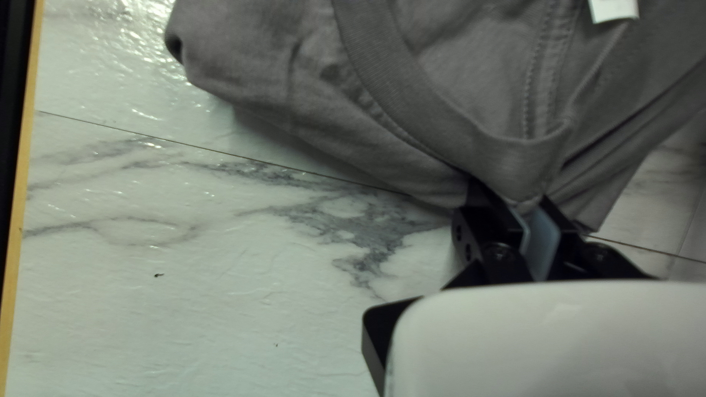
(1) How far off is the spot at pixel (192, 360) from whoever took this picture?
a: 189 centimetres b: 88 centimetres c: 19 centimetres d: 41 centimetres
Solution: c
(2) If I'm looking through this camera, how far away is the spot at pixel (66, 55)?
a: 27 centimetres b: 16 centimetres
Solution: b
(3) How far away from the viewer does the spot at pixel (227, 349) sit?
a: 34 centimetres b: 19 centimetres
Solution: b
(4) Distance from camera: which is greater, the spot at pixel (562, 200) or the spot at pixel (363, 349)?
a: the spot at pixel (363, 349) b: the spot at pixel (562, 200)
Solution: b
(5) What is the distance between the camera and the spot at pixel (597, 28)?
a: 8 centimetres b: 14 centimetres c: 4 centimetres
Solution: b
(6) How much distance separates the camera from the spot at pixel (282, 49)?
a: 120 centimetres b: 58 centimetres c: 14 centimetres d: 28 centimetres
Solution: c
